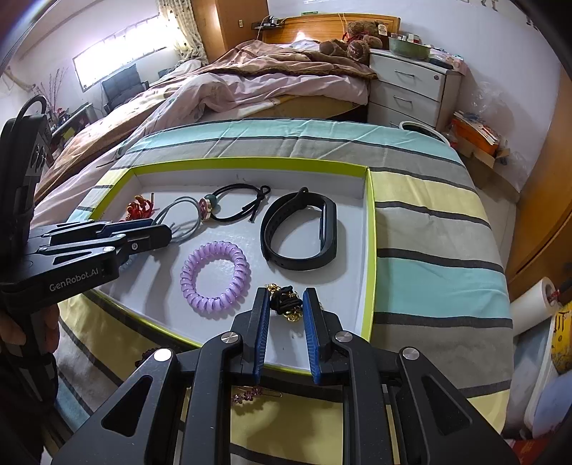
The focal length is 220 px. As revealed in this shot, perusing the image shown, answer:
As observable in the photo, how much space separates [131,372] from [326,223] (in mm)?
186

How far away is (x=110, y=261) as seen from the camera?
0.301ft

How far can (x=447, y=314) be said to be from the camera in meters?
0.11

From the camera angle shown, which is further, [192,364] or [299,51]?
[299,51]

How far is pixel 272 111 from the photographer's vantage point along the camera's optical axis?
735mm

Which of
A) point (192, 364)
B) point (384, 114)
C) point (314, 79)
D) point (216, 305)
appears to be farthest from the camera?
point (384, 114)

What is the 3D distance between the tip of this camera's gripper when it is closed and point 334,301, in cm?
3.2

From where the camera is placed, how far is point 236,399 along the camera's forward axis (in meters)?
0.10

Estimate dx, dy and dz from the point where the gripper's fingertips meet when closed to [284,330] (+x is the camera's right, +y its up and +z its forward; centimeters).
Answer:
(-0.1, -1.8, -0.3)

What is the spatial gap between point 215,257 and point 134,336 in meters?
0.10

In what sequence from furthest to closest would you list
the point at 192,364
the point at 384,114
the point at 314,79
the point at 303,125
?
the point at 384,114, the point at 314,79, the point at 303,125, the point at 192,364

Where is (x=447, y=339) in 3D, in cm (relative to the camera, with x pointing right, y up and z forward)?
(10.7, -6.5, 10.4)

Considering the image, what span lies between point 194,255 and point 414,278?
0.16 metres

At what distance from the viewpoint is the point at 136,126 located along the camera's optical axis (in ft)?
2.04

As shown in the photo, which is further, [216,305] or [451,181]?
[451,181]

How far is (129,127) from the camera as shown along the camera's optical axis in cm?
60.6

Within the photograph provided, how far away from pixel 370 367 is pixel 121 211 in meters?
0.29

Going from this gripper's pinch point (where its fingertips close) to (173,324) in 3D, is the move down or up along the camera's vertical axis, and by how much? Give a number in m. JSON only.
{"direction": "down", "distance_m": 0.023}

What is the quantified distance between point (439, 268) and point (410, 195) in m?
0.08

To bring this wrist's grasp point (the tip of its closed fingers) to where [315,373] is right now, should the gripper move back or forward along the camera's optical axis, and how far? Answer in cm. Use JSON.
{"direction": "back", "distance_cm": 6.4}

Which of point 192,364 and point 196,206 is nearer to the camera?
point 192,364

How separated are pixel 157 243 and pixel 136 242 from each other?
0.02m

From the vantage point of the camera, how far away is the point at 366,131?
254 millimetres

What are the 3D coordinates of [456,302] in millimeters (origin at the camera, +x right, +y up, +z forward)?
(123, -45, 116)

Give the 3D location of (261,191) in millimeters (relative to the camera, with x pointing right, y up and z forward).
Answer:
(-20, 44, 195)

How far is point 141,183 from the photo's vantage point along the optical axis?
0.24 metres

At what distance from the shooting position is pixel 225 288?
146mm
